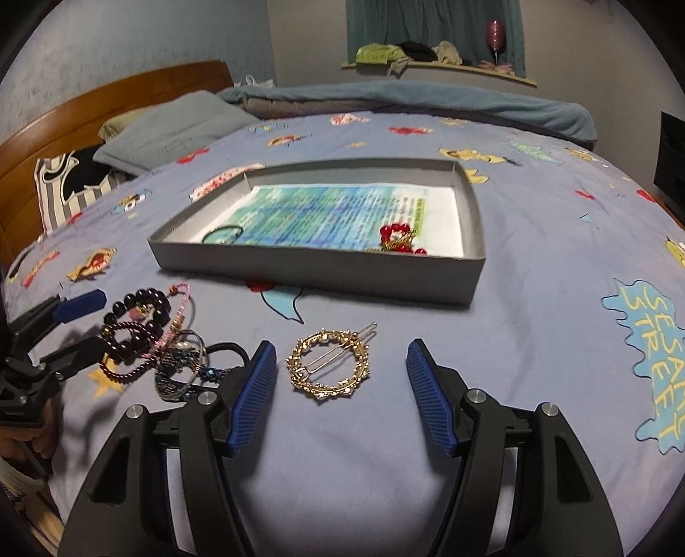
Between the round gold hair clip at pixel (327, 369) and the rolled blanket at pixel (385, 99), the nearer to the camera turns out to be the round gold hair clip.
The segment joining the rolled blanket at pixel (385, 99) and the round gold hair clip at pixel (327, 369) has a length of 43.7 in.
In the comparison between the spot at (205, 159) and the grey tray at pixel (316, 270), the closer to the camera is the grey tray at pixel (316, 270).
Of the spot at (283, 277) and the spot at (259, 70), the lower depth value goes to the spot at (283, 277).
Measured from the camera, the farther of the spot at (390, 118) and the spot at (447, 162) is the spot at (390, 118).
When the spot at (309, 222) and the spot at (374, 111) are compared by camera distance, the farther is the spot at (374, 111).
